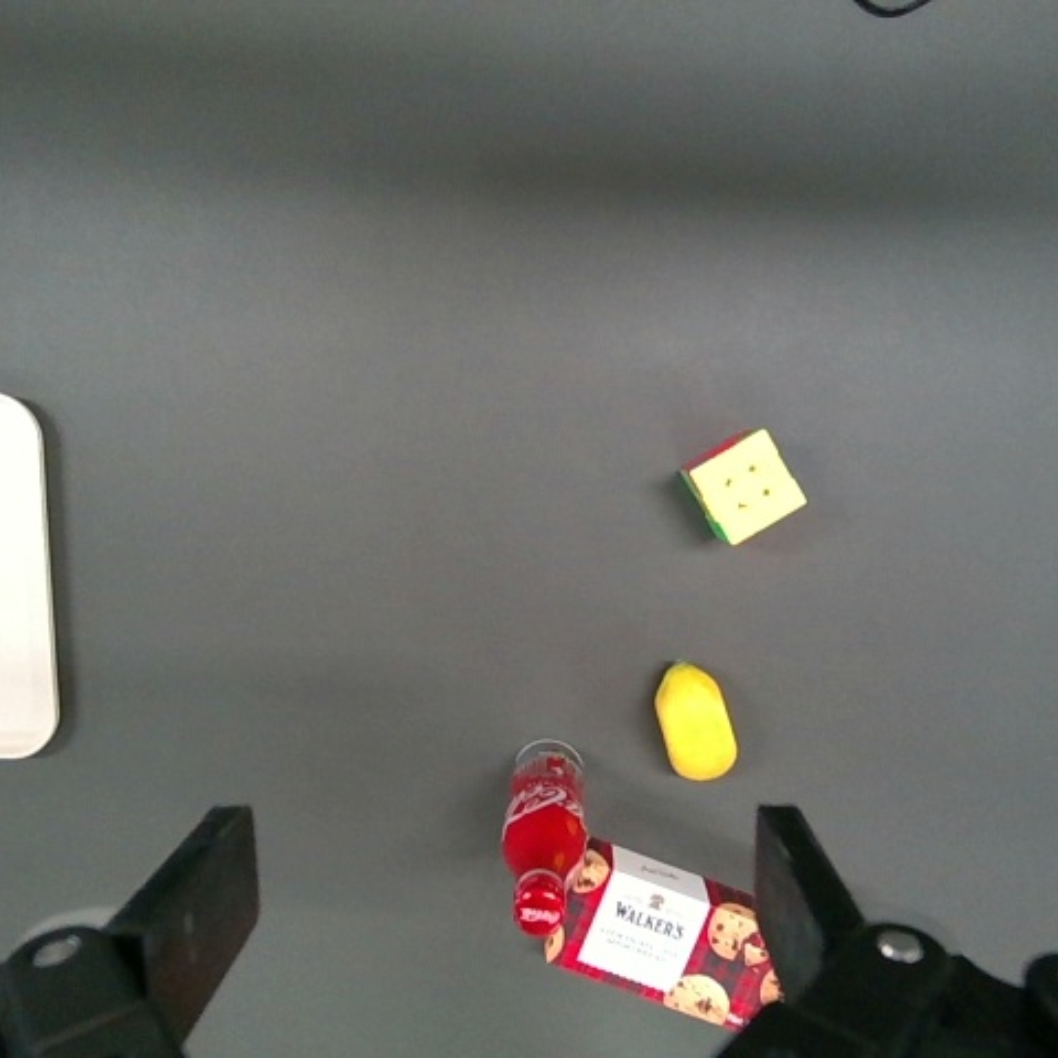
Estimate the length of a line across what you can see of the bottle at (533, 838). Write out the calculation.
Physical span ≈ 5.0 cm
Edges: (503, 838), (587, 838)
Apparent span = 587 - 503 = 84 px
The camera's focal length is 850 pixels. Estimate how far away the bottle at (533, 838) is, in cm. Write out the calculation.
Depth = focal length · physical span / apparent span = 850 · 5.0 / 84 = 50.6 cm
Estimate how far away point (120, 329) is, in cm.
59.6
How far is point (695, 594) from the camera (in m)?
0.612
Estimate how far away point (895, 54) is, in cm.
57.5
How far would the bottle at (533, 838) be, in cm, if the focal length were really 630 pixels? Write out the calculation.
Depth = focal length · physical span / apparent span = 630 · 5.0 / 84 = 37.5 cm
